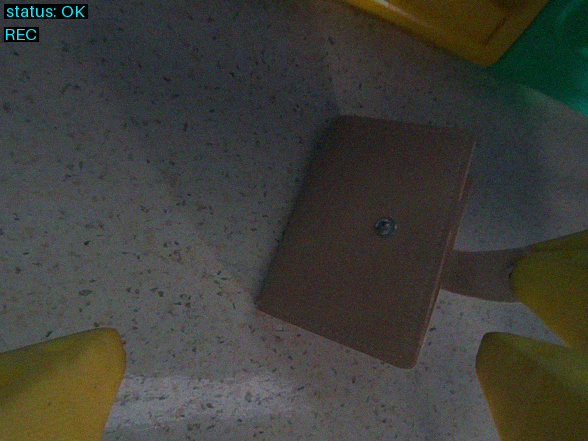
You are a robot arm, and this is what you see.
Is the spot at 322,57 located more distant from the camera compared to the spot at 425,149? yes
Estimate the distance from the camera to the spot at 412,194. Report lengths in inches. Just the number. 6.2
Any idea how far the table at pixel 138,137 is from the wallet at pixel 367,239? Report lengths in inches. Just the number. 4.3
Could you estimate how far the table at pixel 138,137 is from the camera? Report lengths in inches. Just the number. 6.1
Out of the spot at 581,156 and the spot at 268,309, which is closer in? spot at 268,309
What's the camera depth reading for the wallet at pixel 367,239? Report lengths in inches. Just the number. 6.3
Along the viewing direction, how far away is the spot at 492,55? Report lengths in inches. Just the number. 8.2
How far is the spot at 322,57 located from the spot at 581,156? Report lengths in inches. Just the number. 10.4
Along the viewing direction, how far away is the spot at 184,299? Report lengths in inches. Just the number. 6.4
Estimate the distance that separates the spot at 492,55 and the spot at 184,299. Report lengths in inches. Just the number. 8.6
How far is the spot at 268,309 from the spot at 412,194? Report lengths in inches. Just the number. 3.3
